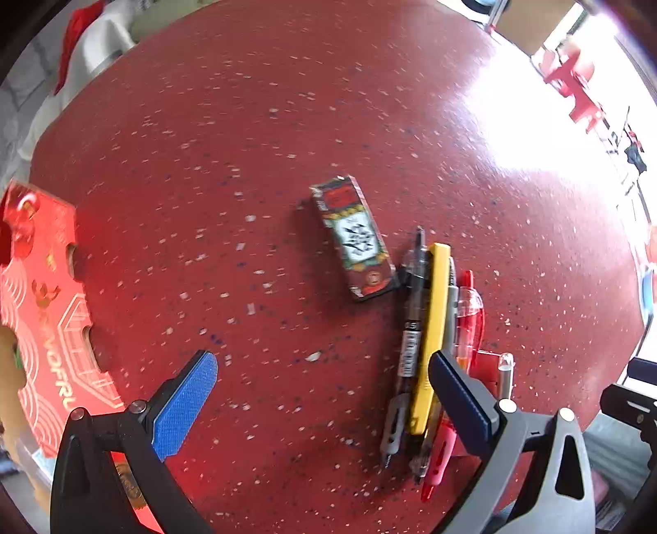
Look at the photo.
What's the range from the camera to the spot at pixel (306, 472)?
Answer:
11.9 centimeters
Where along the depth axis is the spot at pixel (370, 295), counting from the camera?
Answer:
12.2 centimeters
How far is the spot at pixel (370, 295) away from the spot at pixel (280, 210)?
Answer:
6.6 centimeters
